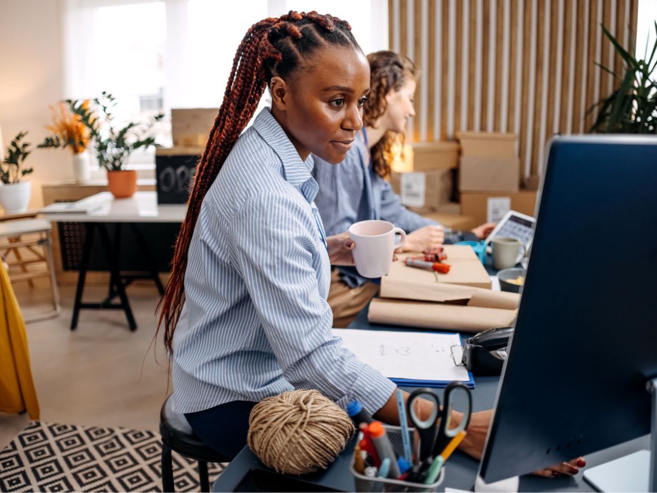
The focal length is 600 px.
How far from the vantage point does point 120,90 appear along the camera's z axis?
5.07 m

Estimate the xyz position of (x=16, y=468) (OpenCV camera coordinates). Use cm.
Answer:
(-120, 86, 227)

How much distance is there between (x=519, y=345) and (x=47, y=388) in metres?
2.95

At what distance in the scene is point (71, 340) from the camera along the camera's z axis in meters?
3.57

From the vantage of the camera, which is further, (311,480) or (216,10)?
(216,10)

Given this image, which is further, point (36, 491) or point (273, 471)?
point (36, 491)

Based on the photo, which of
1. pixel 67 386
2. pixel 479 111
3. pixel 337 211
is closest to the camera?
pixel 337 211

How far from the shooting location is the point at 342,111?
1083mm

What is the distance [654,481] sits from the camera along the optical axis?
69 cm

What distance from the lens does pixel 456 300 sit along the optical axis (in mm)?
1443

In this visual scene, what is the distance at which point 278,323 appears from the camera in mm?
925

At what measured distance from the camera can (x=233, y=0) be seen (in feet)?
15.5

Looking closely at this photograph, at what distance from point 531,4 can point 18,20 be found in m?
4.04

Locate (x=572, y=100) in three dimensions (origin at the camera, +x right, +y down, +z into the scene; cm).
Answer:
(181, -108, 448)

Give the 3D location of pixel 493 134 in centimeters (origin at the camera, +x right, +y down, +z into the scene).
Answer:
(119, -81, 434)

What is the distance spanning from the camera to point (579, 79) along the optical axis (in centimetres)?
442

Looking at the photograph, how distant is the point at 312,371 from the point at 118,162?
11.3 ft

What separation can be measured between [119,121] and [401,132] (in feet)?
11.2

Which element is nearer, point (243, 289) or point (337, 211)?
point (243, 289)

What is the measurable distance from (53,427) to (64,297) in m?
2.05

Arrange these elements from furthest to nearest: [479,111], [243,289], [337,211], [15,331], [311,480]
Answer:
1. [479,111]
2. [15,331]
3. [337,211]
4. [243,289]
5. [311,480]

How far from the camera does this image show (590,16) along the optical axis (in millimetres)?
4340

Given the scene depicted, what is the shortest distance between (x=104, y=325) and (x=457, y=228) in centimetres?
239
